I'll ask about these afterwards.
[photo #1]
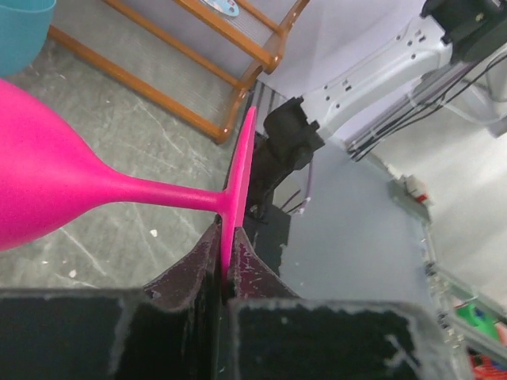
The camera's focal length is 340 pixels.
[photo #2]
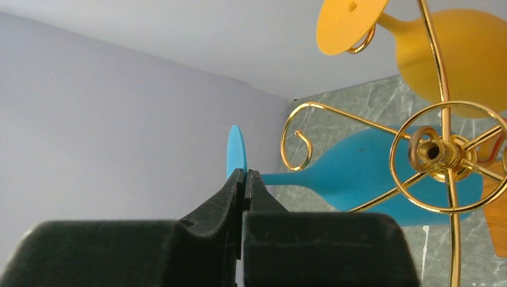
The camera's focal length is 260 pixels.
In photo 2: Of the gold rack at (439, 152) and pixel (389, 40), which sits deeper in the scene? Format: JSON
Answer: {"value": "pixel (389, 40)"}
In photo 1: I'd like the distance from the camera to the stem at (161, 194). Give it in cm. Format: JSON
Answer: {"value_cm": 13.0}
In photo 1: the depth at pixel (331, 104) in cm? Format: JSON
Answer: {"value_cm": 46.9}
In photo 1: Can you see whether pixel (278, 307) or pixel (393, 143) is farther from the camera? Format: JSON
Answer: {"value": "pixel (393, 143)"}
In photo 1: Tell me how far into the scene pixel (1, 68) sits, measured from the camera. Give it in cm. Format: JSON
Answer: {"value_cm": 31.7}
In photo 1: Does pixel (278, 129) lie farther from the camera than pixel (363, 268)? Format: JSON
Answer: {"value": false}
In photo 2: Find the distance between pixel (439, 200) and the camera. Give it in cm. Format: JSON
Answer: {"value_cm": 15.8}
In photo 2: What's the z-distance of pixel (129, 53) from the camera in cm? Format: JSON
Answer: {"value_cm": 70.8}
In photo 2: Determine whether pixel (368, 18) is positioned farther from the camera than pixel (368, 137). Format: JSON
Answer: {"value": false}
